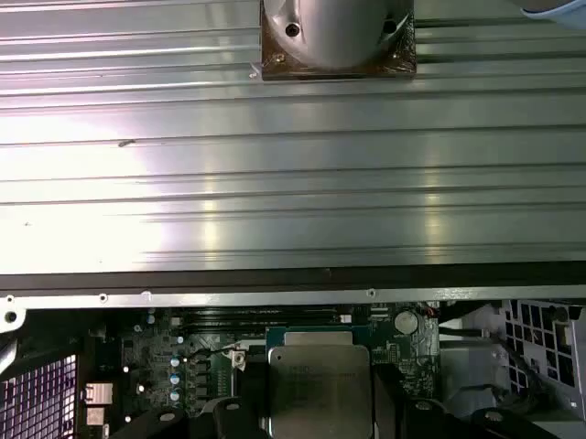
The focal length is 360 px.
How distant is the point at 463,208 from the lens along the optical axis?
1.201 ft

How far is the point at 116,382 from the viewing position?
307mm

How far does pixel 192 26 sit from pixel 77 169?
0.647 ft

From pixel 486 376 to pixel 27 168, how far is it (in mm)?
506

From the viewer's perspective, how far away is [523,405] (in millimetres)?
246

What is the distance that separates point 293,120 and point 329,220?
11.1 cm

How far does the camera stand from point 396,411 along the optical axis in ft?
0.380

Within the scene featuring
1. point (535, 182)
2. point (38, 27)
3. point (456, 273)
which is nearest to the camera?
point (456, 273)

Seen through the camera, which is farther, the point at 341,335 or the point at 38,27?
the point at 38,27

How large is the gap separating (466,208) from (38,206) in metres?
0.445

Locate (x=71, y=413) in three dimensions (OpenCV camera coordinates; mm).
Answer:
(-175, 151, 286)

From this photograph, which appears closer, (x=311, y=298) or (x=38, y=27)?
(x=311, y=298)

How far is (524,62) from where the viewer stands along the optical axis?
1.226 ft

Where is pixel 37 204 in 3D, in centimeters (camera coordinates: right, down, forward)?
(-26.9, -2.2, 38.0)

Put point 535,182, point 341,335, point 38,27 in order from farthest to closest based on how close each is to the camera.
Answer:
point 38,27 > point 535,182 > point 341,335

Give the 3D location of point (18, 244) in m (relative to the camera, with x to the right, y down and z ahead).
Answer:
(-0.288, 0.021, 0.378)

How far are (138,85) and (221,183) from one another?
0.463 ft

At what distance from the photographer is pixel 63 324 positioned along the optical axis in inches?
9.57

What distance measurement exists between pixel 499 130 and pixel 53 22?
497mm

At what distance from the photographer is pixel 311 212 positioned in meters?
0.371

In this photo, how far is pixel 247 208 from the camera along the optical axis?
373 millimetres

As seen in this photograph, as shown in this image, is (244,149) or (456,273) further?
(244,149)

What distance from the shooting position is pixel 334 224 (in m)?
0.369
